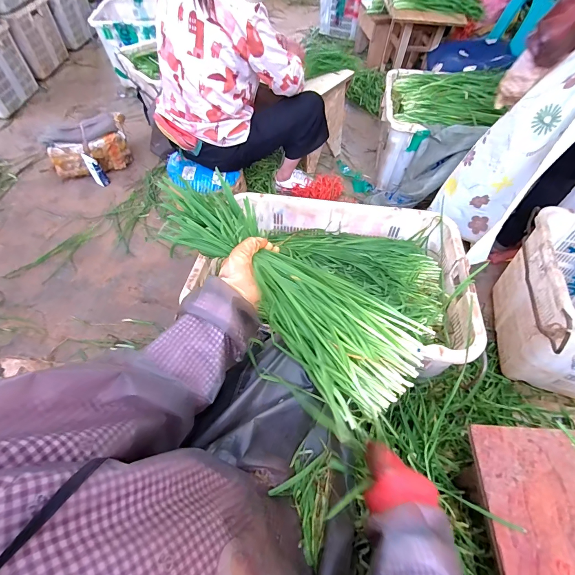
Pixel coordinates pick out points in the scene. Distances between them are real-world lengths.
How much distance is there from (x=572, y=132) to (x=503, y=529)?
34.12 inches

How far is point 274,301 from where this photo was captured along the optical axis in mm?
458

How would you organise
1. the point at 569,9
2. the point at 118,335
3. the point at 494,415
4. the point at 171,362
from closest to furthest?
1. the point at 171,362
2. the point at 569,9
3. the point at 494,415
4. the point at 118,335

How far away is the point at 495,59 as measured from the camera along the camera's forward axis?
1.559 meters

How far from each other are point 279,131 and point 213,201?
2.553 ft

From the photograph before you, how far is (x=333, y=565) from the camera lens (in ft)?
1.273

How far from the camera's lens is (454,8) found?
1.692m

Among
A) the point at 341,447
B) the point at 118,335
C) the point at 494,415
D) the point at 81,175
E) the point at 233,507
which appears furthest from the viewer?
the point at 81,175

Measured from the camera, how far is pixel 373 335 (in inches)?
17.50

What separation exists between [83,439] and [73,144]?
1550mm

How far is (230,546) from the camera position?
0.783ft

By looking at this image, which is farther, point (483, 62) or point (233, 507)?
point (483, 62)

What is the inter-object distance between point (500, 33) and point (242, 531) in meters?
2.393

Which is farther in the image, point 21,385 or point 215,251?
point 215,251

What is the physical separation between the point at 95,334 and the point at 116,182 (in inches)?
32.41

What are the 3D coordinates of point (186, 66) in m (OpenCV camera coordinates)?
(-0.296, -0.650, 0.906)

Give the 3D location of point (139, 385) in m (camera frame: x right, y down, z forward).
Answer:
(-0.156, 0.104, 0.324)

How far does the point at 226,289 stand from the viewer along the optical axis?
40.7 cm

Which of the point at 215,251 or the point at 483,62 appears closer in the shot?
the point at 215,251

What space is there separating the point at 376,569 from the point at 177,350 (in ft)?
1.077

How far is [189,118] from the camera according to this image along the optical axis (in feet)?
3.392

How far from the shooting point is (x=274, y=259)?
48.3cm

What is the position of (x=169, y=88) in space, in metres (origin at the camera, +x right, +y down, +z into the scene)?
(-0.382, -0.645, 0.997)
